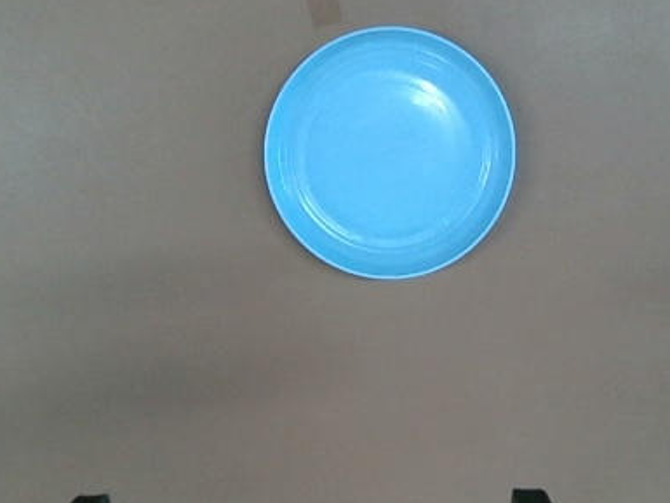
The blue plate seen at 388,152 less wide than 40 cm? Yes.
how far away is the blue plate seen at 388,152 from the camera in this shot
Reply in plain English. Along the camera's viewing axis, the blue plate seen at 388,152 is 54.6 cm out.
